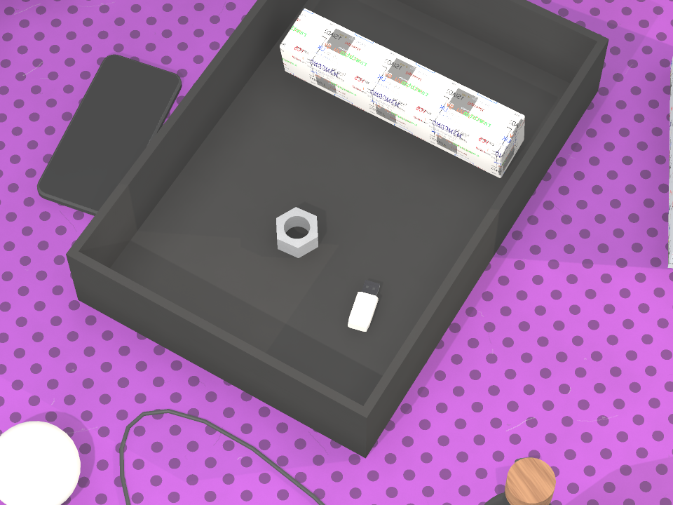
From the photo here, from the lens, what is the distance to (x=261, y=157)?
154.9 centimetres

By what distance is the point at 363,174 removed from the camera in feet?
5.05

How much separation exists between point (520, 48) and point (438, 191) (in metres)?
0.15

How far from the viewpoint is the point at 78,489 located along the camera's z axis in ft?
4.64

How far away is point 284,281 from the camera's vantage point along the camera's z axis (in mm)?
1494

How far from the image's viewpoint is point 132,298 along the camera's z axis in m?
1.42

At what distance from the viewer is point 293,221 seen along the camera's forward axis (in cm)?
151.0

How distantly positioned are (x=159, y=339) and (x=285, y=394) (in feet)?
0.38

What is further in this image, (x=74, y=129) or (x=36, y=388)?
(x=74, y=129)

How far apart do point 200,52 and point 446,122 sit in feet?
0.75

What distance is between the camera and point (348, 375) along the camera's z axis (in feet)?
4.78

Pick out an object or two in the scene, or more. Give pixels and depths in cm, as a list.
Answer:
- box (403, 92): 152.4 cm
- nut (294, 221): 151.0 cm

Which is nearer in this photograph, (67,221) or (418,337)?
(418,337)

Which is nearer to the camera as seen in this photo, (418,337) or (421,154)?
(418,337)

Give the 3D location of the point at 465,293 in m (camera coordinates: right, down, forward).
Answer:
(0.099, 0.032, 1.474)

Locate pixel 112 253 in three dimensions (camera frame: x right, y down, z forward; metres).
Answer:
(-0.175, 0.001, 1.491)

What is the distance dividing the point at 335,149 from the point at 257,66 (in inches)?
4.02

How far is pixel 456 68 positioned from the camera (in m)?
1.59
